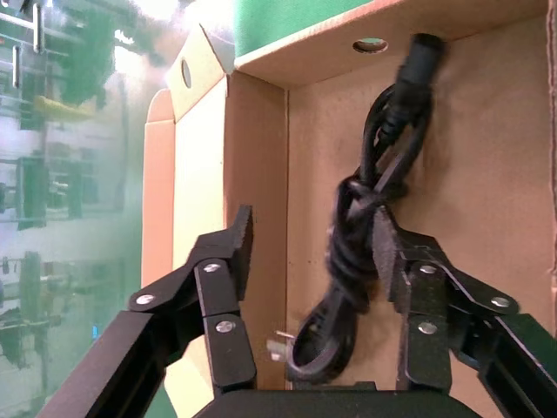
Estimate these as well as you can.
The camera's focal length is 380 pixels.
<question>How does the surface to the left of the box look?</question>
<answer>Glossy, with blurry reflections</answer>
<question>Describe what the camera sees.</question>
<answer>A two-fingered gripper reaches into an open cardboard box that holds a bundled cable. To the left of the box is a shiny, greenish surface with blurry reflections.</answer>
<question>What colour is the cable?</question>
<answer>The cable is black.</answer>
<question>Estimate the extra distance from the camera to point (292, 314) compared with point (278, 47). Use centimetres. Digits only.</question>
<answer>5.6</answer>
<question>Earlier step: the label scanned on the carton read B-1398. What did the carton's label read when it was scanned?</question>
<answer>The label read B-1398.</answer>
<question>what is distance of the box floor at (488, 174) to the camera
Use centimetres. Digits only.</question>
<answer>18.3</answer>
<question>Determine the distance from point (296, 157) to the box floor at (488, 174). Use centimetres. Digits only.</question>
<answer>13.1</answer>
